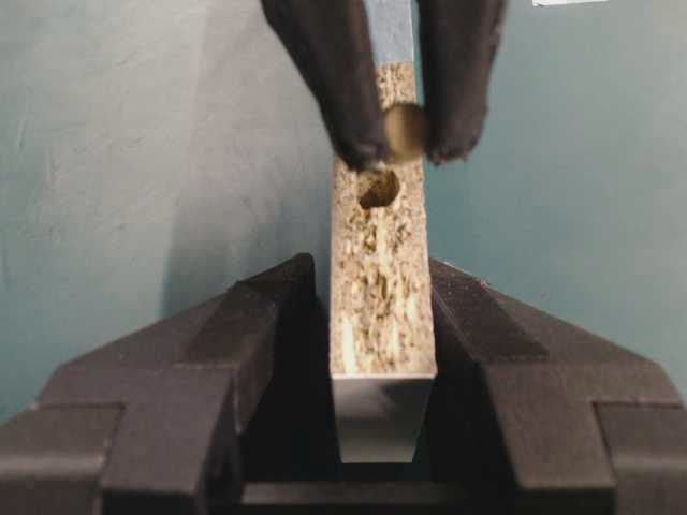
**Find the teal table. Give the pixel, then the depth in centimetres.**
(129, 161), 16.3 centimeters

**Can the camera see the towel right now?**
no

